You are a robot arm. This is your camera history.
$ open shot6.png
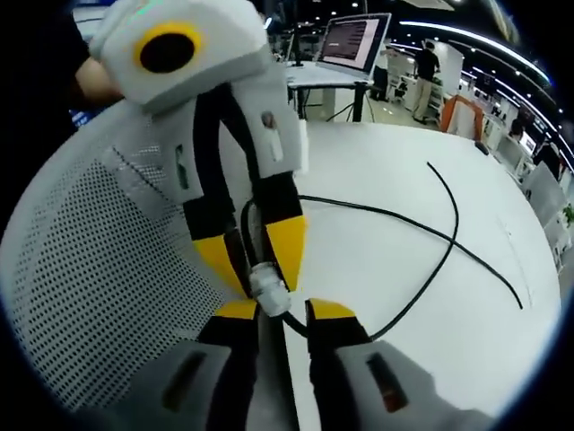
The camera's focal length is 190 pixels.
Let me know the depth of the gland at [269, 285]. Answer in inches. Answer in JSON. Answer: {"value_in": 3.9}
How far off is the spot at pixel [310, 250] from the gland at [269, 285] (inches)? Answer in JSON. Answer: {"value_in": 6.0}
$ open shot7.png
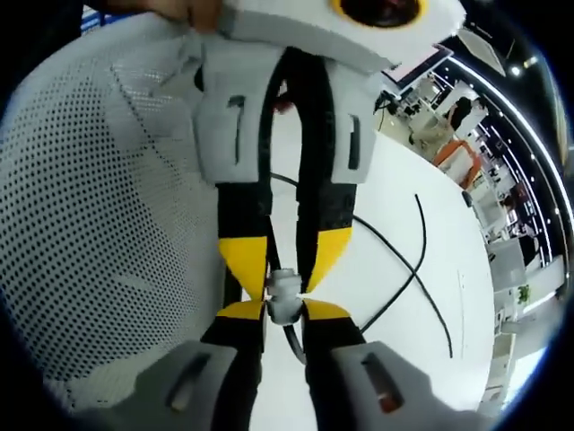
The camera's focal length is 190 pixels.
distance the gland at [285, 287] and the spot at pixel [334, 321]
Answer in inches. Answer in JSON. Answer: {"value_in": 1.2}
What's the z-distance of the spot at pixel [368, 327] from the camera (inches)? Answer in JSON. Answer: {"value_in": 8.5}
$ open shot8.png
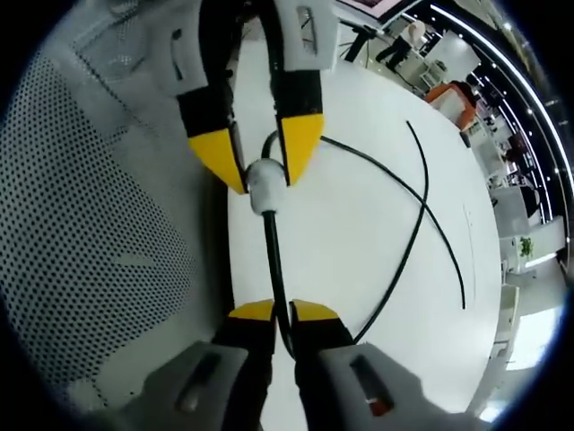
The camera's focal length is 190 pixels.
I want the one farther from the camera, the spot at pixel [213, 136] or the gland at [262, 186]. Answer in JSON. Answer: {"value": "gland at [262, 186]"}
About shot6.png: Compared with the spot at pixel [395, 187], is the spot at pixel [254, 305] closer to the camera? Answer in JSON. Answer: {"value": true}
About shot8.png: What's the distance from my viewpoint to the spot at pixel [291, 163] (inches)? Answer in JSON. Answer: {"value_in": 3.8}
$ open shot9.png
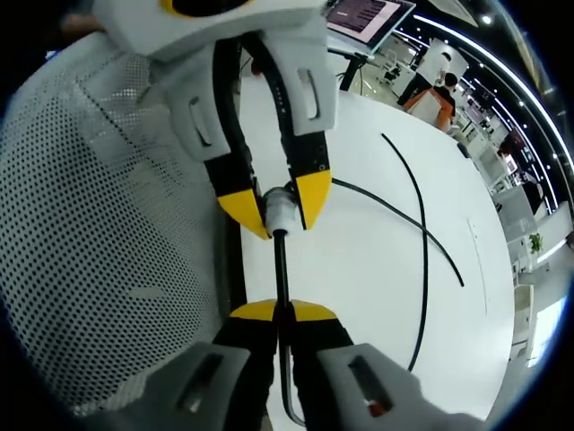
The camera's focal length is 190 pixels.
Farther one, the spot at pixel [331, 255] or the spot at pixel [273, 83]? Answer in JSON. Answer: {"value": "spot at pixel [331, 255]"}
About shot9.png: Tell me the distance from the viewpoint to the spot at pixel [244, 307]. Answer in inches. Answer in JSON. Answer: {"value_in": 3.5}
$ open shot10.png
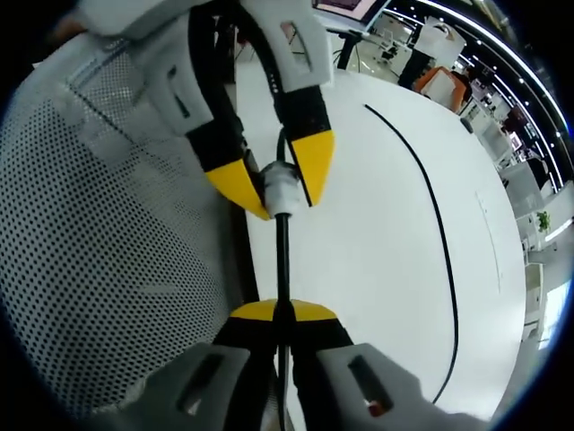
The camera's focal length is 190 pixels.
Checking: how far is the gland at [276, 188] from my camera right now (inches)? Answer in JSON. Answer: {"value_in": 3.8}
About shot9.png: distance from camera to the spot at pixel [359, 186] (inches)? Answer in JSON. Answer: {"value_in": 11.1}
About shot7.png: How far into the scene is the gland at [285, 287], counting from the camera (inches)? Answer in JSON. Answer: {"value_in": 3.7}
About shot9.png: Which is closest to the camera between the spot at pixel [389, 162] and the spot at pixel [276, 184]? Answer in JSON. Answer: {"value": "spot at pixel [276, 184]"}
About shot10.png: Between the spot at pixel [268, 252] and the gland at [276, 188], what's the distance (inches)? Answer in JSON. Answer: {"value_in": 4.2}
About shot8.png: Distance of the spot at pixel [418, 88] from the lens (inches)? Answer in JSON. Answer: {"value_in": 94.9}
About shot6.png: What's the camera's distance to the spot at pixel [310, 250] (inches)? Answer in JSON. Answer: {"value_in": 9.7}
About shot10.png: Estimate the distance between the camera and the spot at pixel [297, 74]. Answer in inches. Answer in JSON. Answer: {"value_in": 2.4}
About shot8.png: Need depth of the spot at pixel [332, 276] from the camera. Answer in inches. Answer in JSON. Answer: {"value_in": 7.6}
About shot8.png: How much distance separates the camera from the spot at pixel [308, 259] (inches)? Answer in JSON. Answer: {"value_in": 7.5}
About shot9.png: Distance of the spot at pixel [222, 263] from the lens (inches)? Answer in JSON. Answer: {"value_in": 7.6}
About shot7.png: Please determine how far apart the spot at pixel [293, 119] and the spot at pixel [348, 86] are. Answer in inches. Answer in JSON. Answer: {"value_in": 13.7}
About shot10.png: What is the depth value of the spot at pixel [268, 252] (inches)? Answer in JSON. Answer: {"value_in": 7.4}
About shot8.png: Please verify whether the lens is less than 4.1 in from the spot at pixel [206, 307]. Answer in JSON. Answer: {"value": false}
